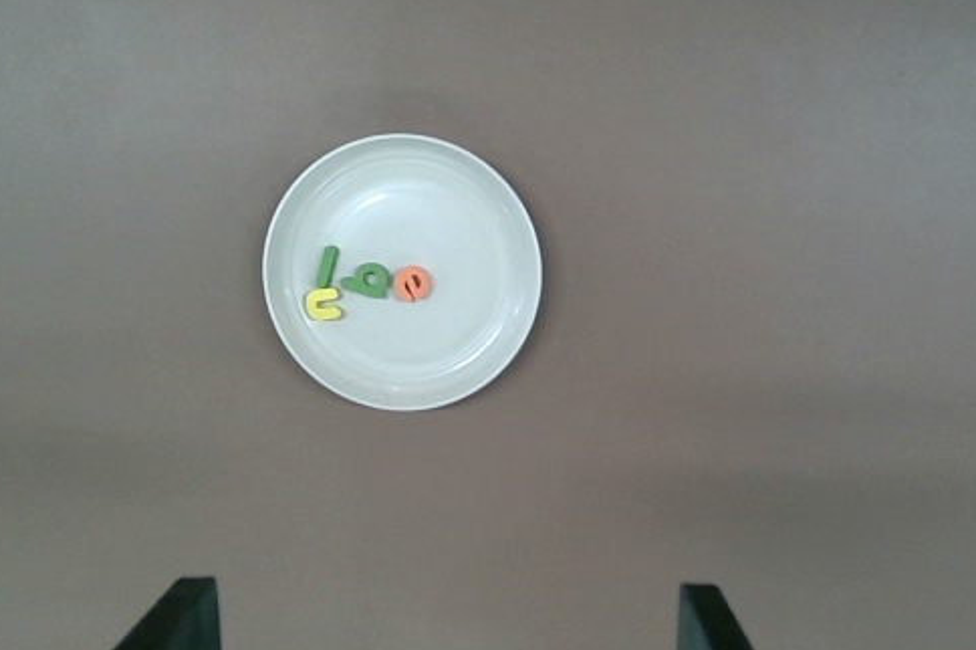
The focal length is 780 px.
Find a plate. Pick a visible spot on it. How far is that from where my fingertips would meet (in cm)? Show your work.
Where the fingertips would meet: at (455, 600), depth: about 16.4 cm
Plate: at (406, 317), depth: about 58.2 cm
Forward = object depth - fingertip depth = 58.2 - 16.4 = 41.8 cm
Right of the fingertips: about -6.4 cm
Down from the fingertips: about -5.8 cm
Distance = sqrt(forward^2 + right^2 + down^2) = sqrt(41.8^2 + (-6.4)^2 + (-5.8)^2) = 42.7 cm
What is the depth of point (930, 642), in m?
0.63
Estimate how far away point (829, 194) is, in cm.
57.8
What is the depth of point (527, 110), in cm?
56.6
